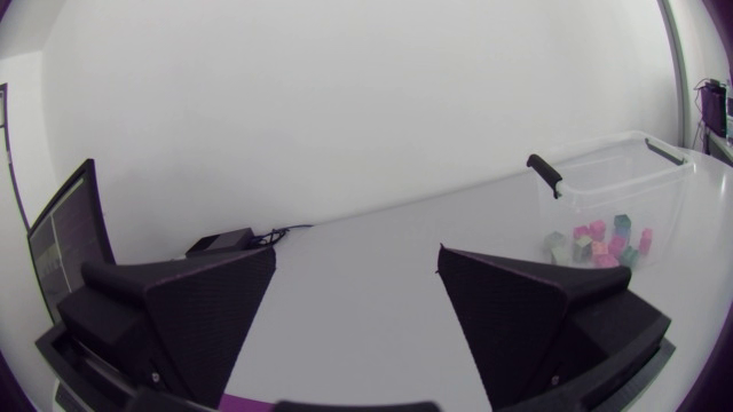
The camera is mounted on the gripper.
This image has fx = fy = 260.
How much is the distance from the spot at pixel [518, 134] to the spot at pixel [183, 169] (centimeters)? A rough figure will do. Digits only.
110
How much is the distance from the spot at pixel [558, 145] to the spot at pixel [373, 167] (centimeters)? A rough figure will do. Digits only.
60
How much is the distance from the spot at pixel [414, 160] to the spot at pixel [538, 103] (centimeters)? A rough figure will do. Digits only.
43
How far does the spot at pixel [373, 167] lie from the point of view of this shot (centimeters)? A rough figure will do. Digits only.
72
What distance is the spot at pixel [518, 134] from the camera at (centimeters)? A rough figure will do. Digits only.
64
Which is at less depth: the spot at pixel [218, 239] or the spot at pixel [538, 103]?
spot at pixel [538, 103]
